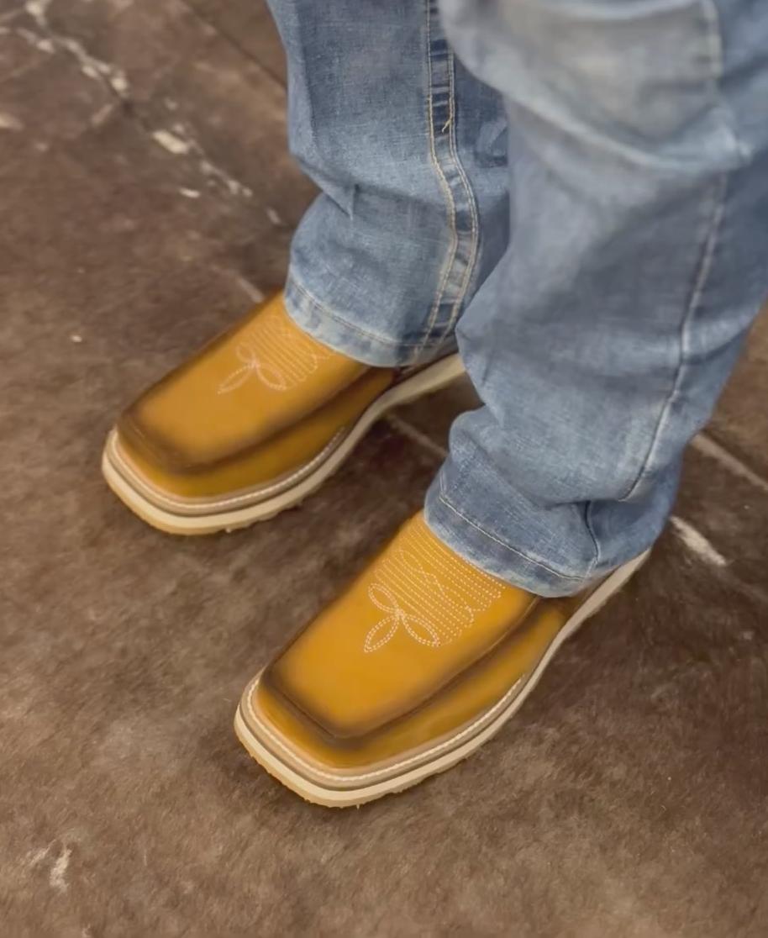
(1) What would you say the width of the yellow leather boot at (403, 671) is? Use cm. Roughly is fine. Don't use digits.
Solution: thirteen centimetres
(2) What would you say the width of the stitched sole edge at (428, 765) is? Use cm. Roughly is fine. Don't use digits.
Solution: twelve centimetres
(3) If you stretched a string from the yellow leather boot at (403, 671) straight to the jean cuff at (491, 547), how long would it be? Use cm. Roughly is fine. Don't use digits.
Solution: nine centimetres
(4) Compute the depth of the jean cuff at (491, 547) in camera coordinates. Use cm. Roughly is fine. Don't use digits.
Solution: ninety-one centimetres
